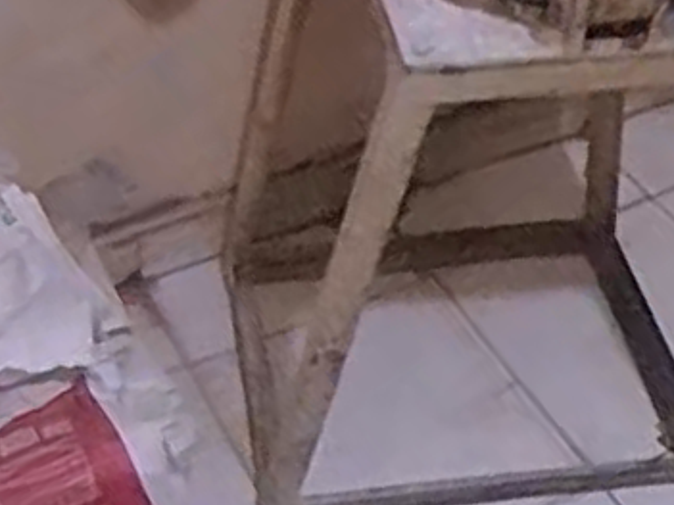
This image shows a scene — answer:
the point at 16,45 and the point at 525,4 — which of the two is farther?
the point at 16,45

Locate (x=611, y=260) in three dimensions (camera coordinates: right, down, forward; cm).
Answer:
(40.6, 1.1, 186.4)

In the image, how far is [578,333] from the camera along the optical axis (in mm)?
1825

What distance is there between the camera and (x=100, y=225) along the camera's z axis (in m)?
1.75

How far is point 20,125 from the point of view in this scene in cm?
154.7

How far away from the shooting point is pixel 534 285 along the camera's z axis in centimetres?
187.2

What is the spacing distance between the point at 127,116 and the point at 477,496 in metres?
0.69

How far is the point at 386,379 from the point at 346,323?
558 millimetres

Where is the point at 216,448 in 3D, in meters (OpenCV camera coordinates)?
(-0.154, 0.249, 1.555)

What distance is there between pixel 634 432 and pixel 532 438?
0.14m

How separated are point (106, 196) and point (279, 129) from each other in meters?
0.27

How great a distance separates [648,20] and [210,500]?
2.580 ft

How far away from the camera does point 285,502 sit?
1527 millimetres

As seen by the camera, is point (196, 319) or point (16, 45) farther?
point (196, 319)

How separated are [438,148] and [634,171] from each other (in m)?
0.34

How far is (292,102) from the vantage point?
1.71 meters

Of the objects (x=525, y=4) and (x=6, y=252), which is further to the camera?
(x=6, y=252)

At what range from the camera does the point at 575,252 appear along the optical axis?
1876 millimetres

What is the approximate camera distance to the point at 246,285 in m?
1.88

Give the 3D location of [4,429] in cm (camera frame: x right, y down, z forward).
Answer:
(-34.3, 18.3, 124.7)

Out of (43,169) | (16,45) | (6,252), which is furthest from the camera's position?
(43,169)

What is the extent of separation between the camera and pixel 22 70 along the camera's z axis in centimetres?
149.6

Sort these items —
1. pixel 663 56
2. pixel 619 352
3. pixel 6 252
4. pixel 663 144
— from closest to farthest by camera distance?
pixel 663 56, pixel 6 252, pixel 619 352, pixel 663 144
